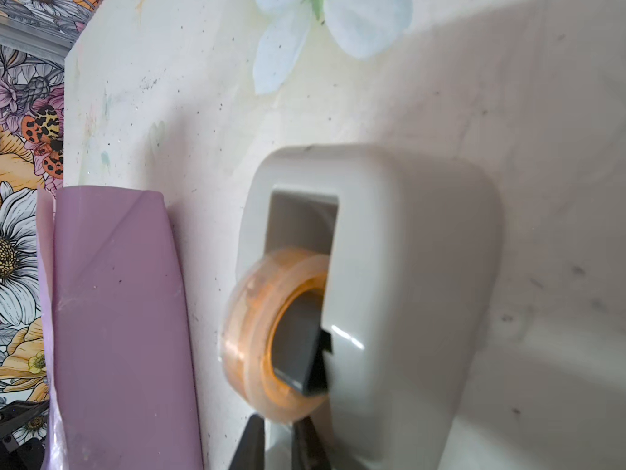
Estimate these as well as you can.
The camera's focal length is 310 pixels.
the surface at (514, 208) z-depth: 89 mm.
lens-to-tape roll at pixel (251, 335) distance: 67 mm.
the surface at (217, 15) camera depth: 196 mm.
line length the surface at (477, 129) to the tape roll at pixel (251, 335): 84 mm.
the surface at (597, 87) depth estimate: 81 mm.
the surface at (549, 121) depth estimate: 86 mm.
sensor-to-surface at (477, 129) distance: 96 mm.
